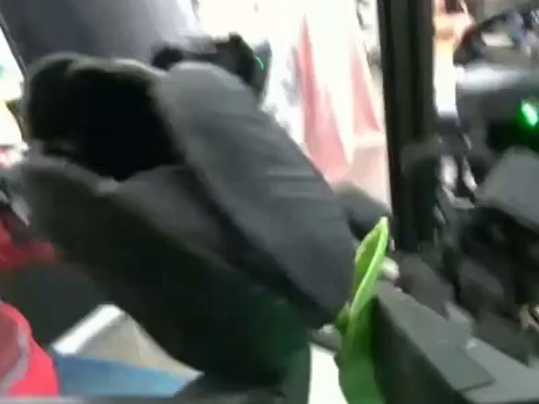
Which way is the green leaf at (x=361, y=309) from the fingertips, left or right, and how far?
=> right: 0.6 centimeters
